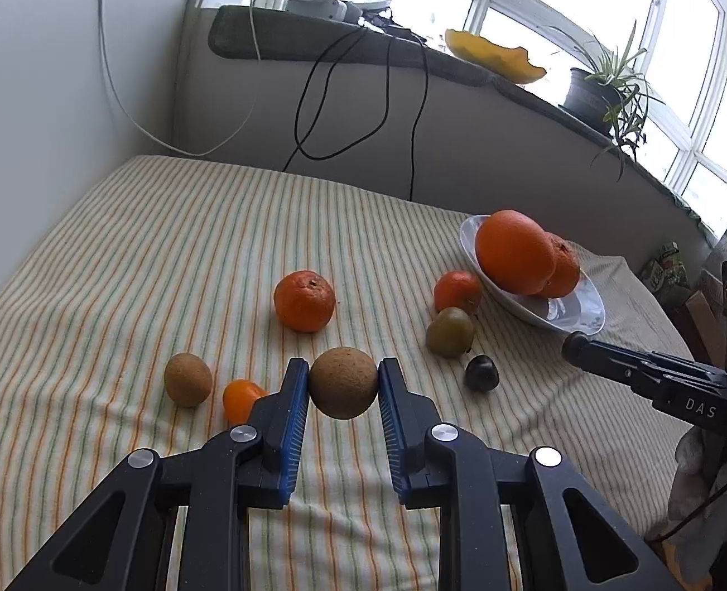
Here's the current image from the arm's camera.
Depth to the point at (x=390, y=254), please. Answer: 12.2in.
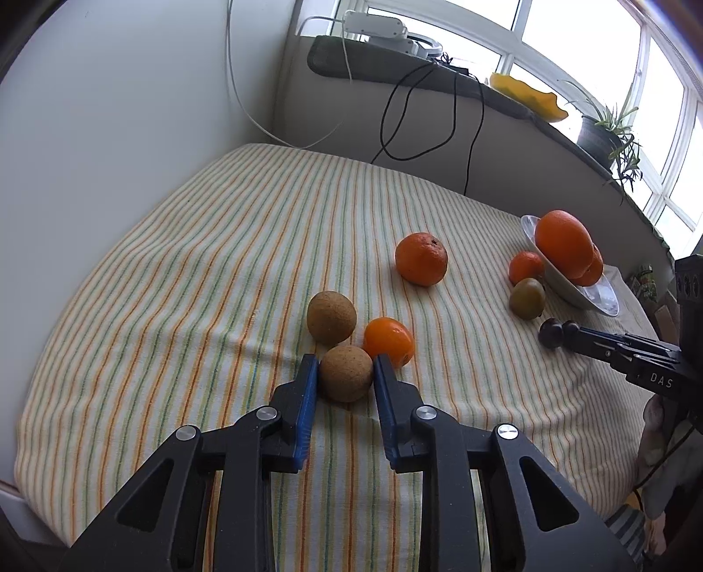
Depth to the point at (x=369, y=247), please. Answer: 8.2in.
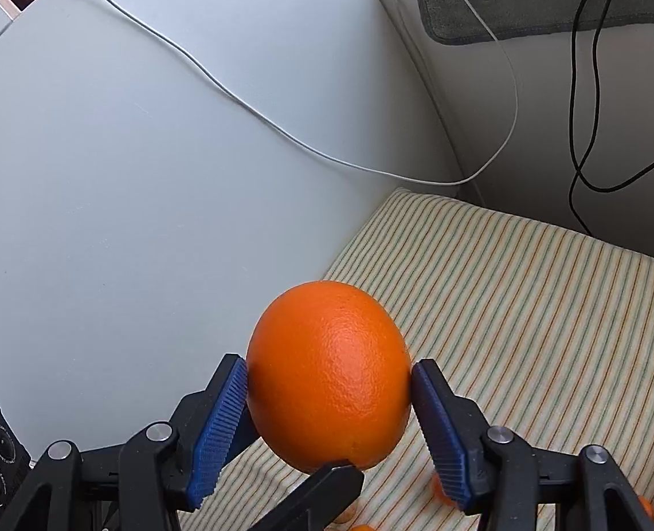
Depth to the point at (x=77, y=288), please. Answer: 8.8in.
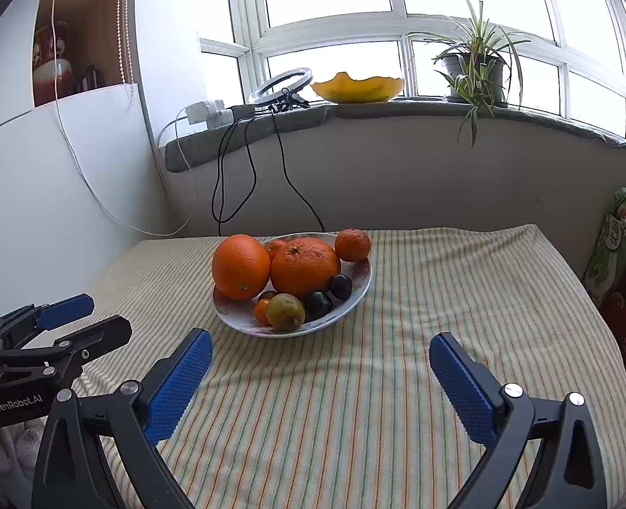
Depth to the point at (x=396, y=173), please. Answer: 18.8in.
